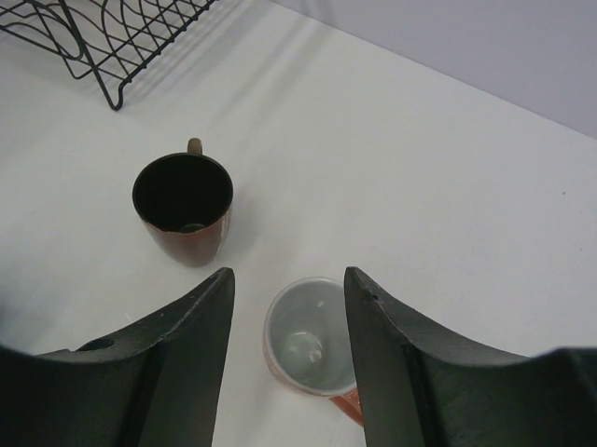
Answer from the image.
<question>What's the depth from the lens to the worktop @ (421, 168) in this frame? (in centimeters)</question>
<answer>40.6 cm.</answer>
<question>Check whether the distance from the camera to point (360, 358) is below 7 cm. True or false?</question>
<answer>False.</answer>
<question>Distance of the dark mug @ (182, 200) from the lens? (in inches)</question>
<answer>11.6 in.</answer>
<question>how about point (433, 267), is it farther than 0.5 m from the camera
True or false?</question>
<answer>False.</answer>
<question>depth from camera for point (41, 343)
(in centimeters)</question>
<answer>26.6 cm.</answer>
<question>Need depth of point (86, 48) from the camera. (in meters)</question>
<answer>0.313 m.</answer>
